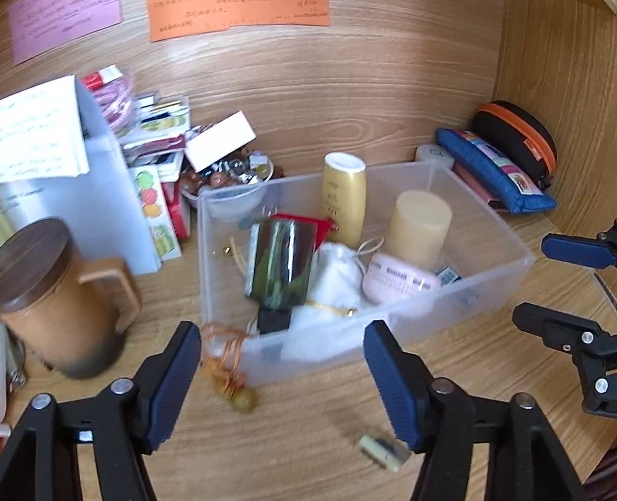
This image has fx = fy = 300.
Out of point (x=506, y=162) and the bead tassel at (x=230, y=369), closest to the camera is the bead tassel at (x=230, y=369).
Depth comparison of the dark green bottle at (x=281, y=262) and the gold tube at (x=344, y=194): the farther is the gold tube.
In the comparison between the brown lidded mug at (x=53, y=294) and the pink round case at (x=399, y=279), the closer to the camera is the brown lidded mug.
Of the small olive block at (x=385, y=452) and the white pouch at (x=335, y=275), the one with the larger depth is the white pouch.
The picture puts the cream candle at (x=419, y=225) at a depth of 24.1 centimetres.
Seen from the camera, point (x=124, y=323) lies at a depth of 20.8 centimetres.
